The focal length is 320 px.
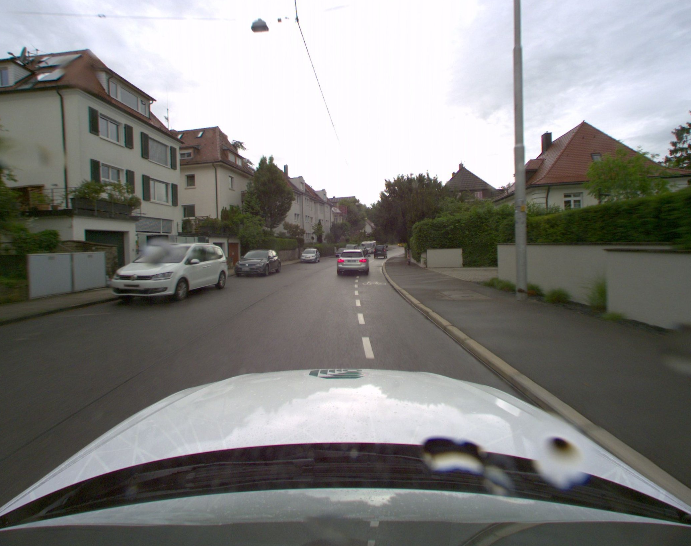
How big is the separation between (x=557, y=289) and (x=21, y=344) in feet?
34.2

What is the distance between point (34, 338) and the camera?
511cm

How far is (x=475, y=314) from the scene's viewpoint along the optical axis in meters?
6.70

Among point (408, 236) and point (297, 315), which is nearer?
point (297, 315)

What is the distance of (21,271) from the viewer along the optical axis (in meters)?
8.48

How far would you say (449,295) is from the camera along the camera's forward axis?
9.11m

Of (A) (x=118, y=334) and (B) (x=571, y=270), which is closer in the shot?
(A) (x=118, y=334)

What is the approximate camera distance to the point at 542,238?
983 cm

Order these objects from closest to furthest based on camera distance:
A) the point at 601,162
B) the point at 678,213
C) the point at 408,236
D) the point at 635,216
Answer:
the point at 678,213 → the point at 635,216 → the point at 601,162 → the point at 408,236

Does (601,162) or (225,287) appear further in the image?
(601,162)

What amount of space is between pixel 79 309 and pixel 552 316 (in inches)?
404

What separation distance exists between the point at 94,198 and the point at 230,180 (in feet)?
67.9

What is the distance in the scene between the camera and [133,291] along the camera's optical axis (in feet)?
27.4

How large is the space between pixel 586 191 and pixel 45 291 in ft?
100

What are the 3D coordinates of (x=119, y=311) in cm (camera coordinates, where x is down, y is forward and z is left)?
(88, 736, 528)

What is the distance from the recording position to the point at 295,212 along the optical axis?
47.9 metres

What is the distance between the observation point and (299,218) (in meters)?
50.0

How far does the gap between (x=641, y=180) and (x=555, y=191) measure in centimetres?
565

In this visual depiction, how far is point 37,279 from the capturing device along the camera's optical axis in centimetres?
878

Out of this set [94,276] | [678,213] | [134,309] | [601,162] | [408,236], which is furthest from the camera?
[408,236]

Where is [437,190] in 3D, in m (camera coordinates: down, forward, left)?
(-7.64, 29.94, -8.53)

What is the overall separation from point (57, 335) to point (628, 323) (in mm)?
9541

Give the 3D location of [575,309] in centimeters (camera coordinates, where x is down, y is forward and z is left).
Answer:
(70, 677, -460)
